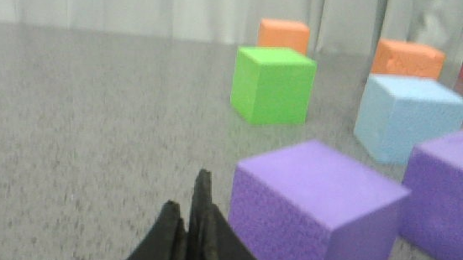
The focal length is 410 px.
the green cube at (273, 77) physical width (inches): 3.2
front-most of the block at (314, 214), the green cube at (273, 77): block
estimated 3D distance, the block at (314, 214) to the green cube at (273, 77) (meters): 0.236
